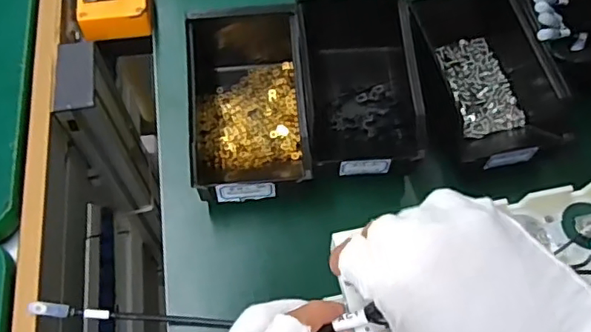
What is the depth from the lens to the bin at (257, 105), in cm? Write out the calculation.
Opposite edges: (237, 13), (255, 201)
True size parallel to the image plane ≈ 17.8 cm
Size in the image = √((255 − 237)² + (201 − 13)²) = 189 px
Focal length ≈ 570 px
Depth = focal length × true size ÷ size in the image = 570 × 17.8 ÷ 189 = 53.7 cm
